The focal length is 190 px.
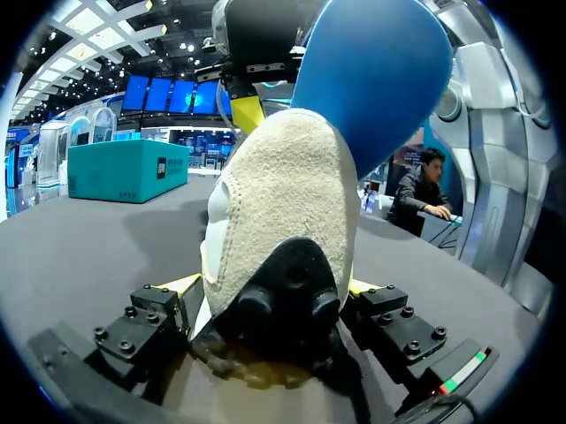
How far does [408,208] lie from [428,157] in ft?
1.60

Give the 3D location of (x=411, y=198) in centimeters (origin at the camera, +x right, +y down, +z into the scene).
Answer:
(94.8, -9.3, 107.6)

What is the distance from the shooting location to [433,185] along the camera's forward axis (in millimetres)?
1123

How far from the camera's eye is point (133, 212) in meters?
0.27

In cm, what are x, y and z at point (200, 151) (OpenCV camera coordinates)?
(-227.7, -177.0, 499.6)

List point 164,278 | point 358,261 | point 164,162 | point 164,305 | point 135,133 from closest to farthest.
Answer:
point 164,305 < point 164,278 < point 358,261 < point 164,162 < point 135,133

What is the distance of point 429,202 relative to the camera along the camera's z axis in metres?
1.16

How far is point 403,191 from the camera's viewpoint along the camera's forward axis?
3.871ft

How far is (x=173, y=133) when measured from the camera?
15.524 ft

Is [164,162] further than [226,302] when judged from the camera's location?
Yes

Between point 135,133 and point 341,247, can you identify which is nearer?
point 341,247

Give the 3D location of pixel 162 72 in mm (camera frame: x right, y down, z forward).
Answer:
(-3771, -4539, 3952)

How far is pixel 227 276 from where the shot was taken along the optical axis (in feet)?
0.20

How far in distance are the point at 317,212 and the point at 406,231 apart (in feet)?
1.39

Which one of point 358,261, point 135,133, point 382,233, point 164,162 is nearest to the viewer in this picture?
point 358,261

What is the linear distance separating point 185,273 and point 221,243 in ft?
0.39

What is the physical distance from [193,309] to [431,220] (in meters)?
1.25

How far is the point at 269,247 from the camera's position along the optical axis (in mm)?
59

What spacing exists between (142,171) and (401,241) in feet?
1.77

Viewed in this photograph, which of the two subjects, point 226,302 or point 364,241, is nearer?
point 226,302

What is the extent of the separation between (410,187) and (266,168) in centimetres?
150.2

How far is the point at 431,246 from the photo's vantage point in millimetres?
279

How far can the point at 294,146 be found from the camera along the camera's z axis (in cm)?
6.2
